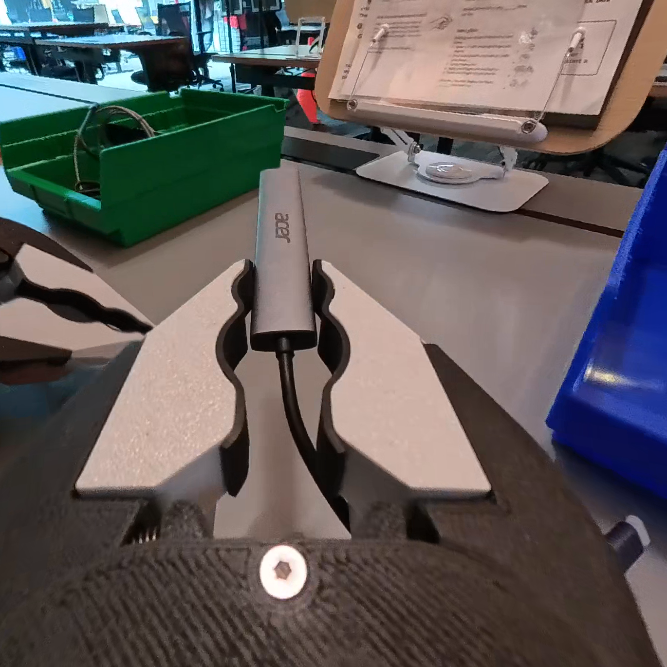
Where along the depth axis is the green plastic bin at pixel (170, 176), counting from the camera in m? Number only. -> 0.378
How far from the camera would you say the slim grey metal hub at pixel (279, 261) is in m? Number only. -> 0.138
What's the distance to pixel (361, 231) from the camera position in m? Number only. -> 0.432
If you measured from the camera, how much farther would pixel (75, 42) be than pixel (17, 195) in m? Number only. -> 2.077
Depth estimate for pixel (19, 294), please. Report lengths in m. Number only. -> 0.197
